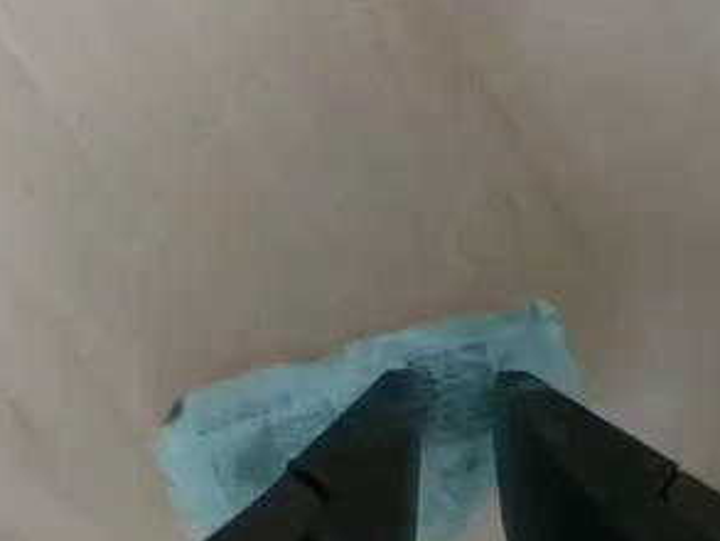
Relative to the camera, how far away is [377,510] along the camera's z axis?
0.067m

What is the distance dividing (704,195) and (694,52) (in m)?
0.019

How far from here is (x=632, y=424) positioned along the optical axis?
0.379ft

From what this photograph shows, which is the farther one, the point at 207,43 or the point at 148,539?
the point at 148,539

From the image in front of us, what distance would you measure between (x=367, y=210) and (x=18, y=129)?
4.8 centimetres

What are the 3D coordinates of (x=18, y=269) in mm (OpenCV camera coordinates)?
(-48, 0, 113)

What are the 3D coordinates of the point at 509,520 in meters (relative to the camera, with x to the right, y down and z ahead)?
(0.018, 0.030, 0.095)

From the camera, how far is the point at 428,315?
0.112 metres

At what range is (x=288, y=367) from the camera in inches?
4.55

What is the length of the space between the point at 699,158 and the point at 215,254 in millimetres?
66

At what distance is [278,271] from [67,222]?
0.030 meters

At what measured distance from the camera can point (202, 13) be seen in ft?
0.332

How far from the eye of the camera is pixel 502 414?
97mm

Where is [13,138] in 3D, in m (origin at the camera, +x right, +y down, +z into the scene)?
(-0.047, -0.018, 0.107)

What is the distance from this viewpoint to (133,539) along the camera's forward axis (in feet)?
0.414

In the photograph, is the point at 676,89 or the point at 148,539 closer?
the point at 676,89

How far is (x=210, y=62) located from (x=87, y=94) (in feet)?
0.056

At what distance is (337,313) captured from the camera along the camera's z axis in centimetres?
11.3

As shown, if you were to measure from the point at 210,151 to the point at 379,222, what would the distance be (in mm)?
25

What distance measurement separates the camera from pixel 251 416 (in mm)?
117

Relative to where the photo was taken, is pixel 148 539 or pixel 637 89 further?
pixel 148 539
